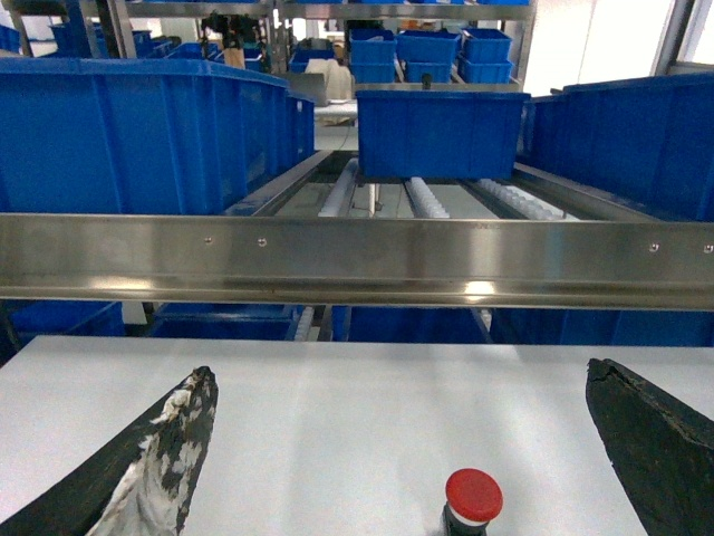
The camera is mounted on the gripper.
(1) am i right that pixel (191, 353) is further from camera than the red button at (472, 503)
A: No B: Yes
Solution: B: Yes
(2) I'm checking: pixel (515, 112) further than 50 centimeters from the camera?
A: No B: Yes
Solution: B: Yes
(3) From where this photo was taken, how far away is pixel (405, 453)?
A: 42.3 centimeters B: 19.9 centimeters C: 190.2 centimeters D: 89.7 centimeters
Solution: A: 42.3 centimeters
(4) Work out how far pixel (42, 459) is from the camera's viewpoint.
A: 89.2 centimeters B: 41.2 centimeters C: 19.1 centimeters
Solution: B: 41.2 centimeters
